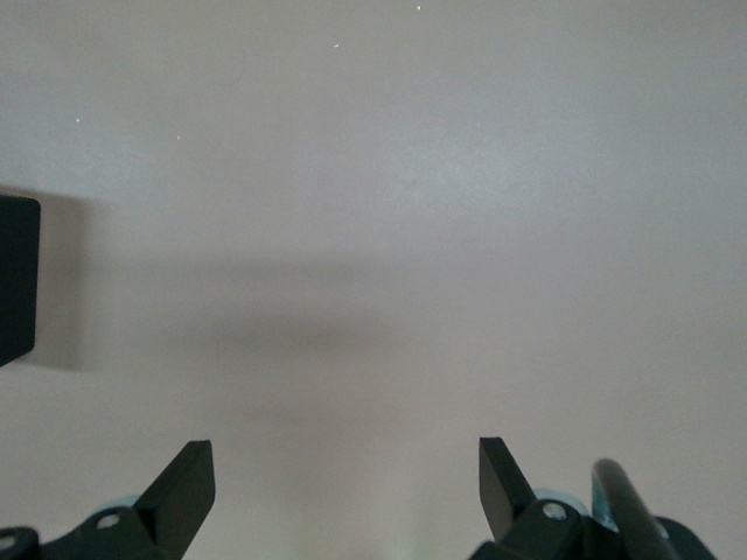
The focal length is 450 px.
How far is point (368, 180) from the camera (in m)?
0.600
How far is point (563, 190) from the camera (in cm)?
59.2
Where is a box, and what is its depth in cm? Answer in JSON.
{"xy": [16, 280], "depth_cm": 59.2}
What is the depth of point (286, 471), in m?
0.672
